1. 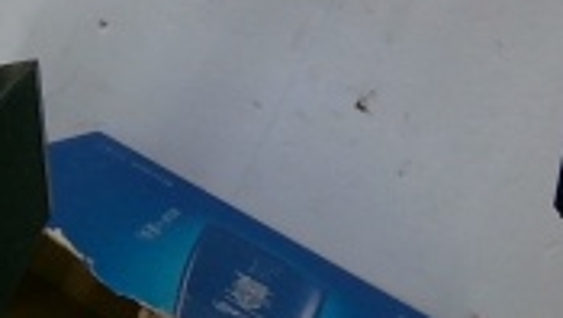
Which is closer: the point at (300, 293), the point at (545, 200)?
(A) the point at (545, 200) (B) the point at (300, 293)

(B)

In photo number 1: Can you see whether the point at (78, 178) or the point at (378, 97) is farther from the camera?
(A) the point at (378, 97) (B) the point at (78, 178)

(A)

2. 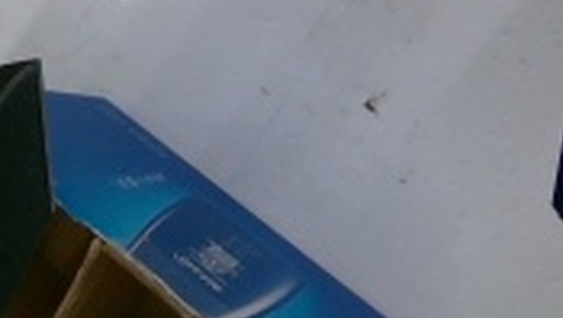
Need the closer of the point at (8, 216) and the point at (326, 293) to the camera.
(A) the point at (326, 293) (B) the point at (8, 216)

(B)

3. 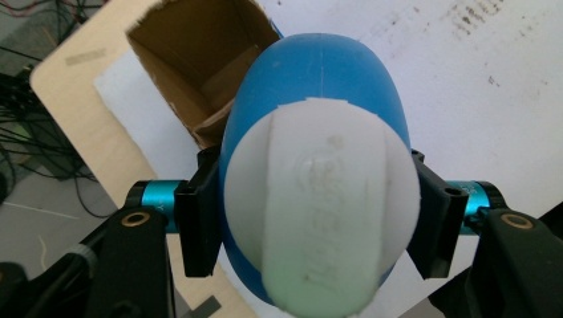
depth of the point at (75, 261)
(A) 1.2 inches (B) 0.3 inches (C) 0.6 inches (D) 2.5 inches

(D)

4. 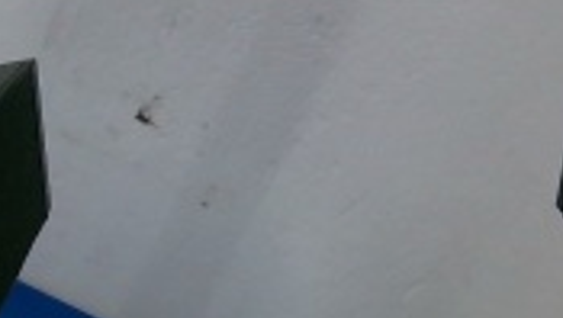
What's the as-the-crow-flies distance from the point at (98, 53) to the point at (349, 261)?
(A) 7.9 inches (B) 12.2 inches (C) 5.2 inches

(C)

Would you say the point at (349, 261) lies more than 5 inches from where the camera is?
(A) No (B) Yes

(B)

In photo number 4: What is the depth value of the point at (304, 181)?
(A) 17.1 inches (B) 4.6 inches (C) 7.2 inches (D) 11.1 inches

(D)

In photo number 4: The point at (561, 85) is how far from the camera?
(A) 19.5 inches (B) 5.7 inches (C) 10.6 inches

(C)

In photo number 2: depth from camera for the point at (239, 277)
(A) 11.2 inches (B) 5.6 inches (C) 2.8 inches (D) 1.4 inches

(A)

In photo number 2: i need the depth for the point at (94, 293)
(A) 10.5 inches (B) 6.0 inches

(A)

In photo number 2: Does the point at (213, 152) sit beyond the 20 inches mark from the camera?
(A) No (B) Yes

(A)

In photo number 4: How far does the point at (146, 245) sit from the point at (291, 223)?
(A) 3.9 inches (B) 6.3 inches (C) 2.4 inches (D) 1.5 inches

(C)

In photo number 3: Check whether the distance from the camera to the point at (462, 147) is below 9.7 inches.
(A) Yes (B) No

(B)

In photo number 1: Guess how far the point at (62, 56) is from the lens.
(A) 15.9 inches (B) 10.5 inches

(A)

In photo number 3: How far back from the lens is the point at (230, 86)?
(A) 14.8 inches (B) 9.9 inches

(A)

